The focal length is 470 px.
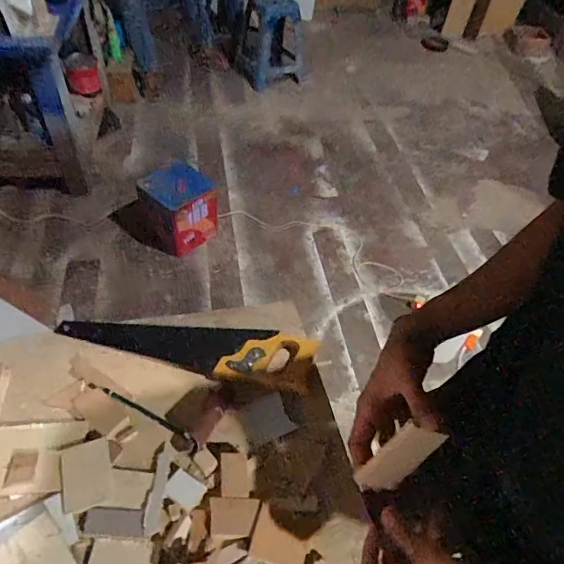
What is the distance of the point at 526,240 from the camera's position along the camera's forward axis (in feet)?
1.551

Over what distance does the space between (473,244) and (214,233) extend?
3.729 feet

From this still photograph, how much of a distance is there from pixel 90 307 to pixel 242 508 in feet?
4.623

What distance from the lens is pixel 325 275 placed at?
6.128 feet

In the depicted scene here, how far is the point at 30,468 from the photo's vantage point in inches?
22.96

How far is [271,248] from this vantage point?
1.910 meters

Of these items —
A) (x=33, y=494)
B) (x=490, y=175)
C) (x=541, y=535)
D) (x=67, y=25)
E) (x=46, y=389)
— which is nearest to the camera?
(x=541, y=535)

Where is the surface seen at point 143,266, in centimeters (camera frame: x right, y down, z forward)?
(-54.7, -6.0, 184.0)

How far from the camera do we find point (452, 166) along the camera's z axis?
8.336ft

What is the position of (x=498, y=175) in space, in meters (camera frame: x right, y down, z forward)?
(1.121, -0.552, 2.413)

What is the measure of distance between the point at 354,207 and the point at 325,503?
1.765 meters

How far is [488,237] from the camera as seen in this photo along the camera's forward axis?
2.051m

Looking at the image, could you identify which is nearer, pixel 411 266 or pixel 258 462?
pixel 258 462

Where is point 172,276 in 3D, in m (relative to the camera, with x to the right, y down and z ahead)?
(-0.446, -0.022, 1.899)

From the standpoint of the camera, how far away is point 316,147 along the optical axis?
263.9cm

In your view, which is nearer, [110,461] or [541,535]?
[541,535]

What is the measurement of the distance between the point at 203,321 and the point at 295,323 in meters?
0.154

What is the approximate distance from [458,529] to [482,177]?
91.23 inches

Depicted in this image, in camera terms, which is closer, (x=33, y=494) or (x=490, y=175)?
(x=33, y=494)

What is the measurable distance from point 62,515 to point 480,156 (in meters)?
2.637

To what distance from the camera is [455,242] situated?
2.045 metres

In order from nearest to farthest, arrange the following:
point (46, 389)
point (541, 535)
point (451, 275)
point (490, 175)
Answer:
point (541, 535), point (46, 389), point (451, 275), point (490, 175)

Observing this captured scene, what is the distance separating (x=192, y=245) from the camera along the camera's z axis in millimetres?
2049
